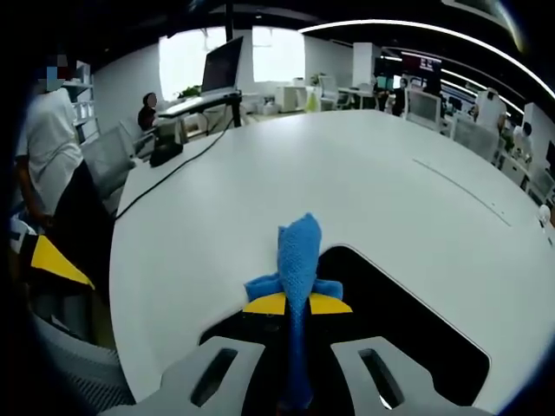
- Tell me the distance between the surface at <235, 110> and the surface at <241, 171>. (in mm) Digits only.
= 606
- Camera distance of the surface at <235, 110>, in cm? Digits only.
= 72.4
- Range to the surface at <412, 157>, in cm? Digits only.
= 34.8
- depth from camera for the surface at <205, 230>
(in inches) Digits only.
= 7.7
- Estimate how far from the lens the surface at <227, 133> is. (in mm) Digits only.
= 485
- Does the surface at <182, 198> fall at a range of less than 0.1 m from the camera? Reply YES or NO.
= NO
